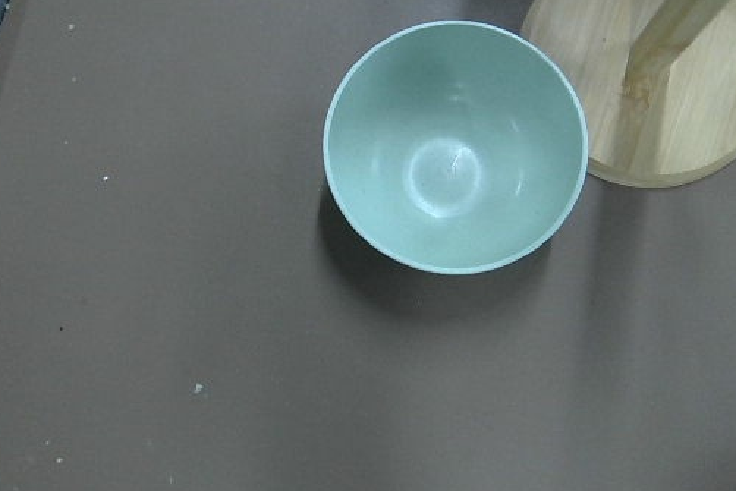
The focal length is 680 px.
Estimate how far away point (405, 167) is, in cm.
39.3
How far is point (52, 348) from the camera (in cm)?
39.6
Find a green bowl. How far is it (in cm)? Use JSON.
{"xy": [456, 139], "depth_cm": 39.6}
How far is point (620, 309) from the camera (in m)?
0.39
